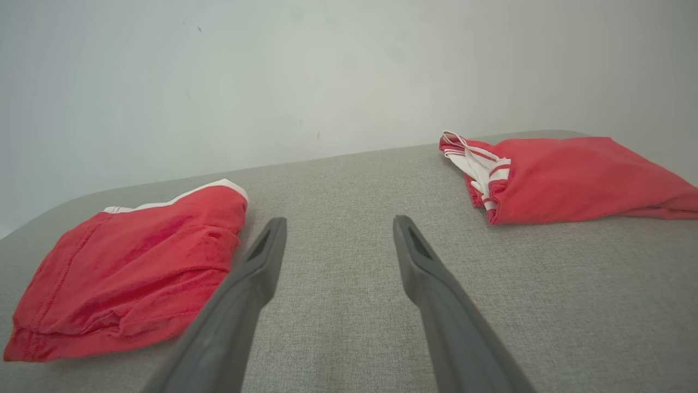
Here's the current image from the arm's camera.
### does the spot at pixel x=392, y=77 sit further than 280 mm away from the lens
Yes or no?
Yes

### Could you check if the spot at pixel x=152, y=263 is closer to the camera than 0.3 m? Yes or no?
Yes

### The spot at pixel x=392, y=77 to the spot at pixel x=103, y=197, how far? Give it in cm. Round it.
About 60 cm

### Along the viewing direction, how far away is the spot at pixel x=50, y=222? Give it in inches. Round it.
About 16 in

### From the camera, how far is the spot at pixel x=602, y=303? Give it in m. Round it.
About 0.17 m

